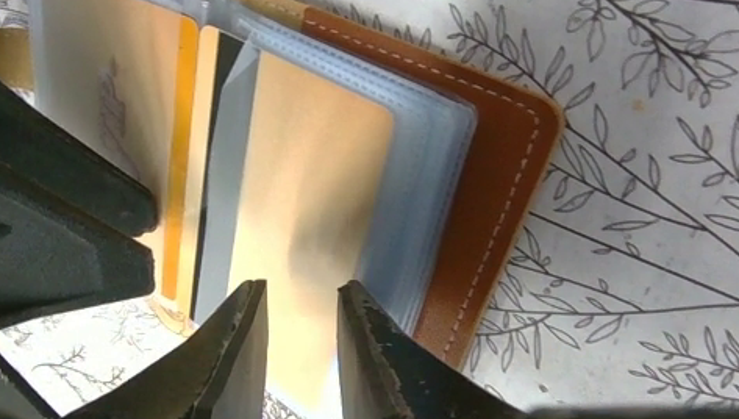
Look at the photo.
Say whether pixel column 364, row 139 sits closer to the lens than pixel column 730, row 229 does. Reply YES or NO. NO
Which is closer: pixel column 213, row 72, pixel column 731, row 315? pixel column 731, row 315
how far is it pixel column 364, row 139 to pixel column 730, row 229
Answer in cm. A rough figure will do. 6
Depth estimate for pixel column 375, row 55, please. Answer in cm. A rough figure will do. 14
Straight-line distance, pixel column 375, row 55 to pixel column 517, row 268, in cm? A rough figure will do. 5
For this image, determine the depth of pixel column 517, row 268. Answer in cm. A rough figure will do. 14
